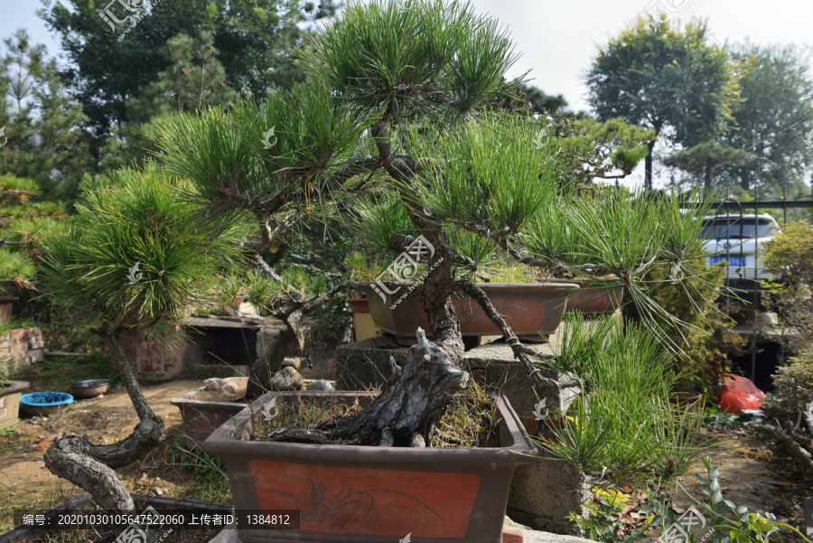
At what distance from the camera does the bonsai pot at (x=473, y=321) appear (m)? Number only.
1.654
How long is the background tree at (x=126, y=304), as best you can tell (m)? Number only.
0.853
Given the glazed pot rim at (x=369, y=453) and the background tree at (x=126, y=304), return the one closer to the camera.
glazed pot rim
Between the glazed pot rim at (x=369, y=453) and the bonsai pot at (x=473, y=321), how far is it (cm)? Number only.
75.7
